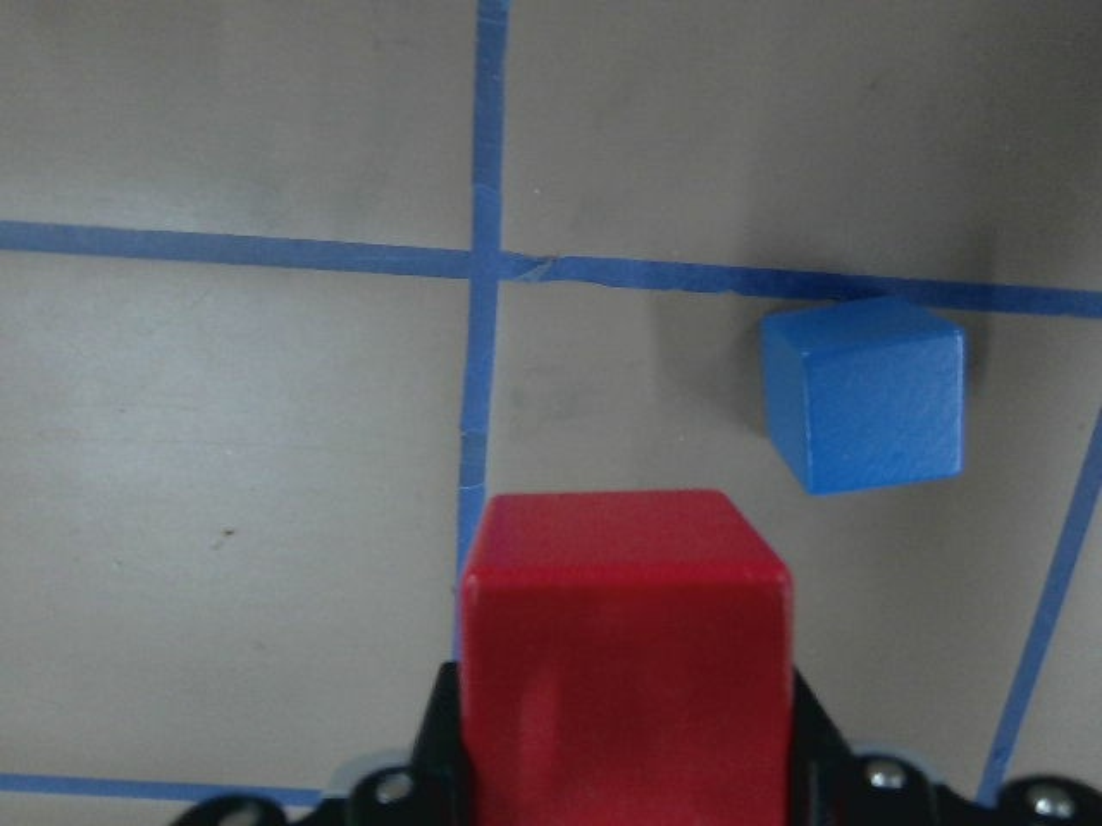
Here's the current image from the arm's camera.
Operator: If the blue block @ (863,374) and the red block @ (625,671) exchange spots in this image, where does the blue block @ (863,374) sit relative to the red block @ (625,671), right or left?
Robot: Left
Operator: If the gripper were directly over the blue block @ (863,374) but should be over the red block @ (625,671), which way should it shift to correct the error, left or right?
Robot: Left
